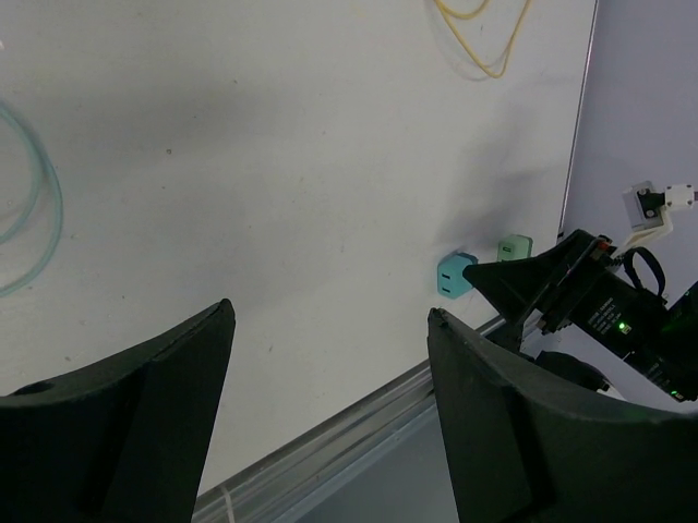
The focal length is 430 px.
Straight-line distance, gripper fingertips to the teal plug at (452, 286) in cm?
36.3 cm.
